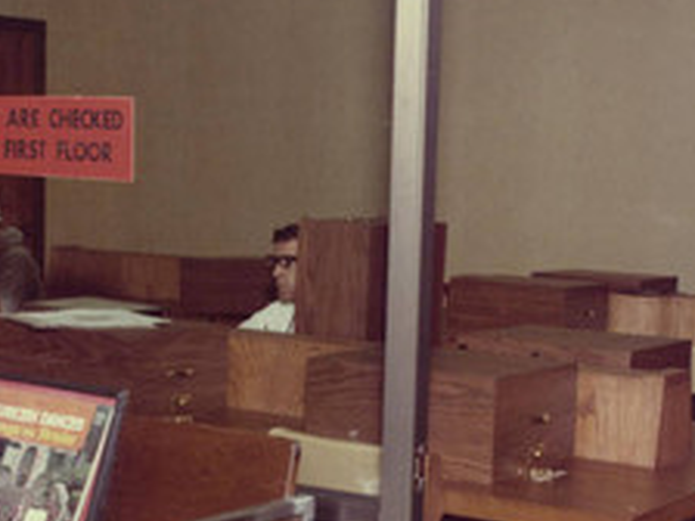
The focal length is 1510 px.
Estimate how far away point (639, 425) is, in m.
3.46
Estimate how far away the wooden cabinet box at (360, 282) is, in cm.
333.8
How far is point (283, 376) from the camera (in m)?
3.46
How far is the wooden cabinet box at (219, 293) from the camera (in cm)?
454.3
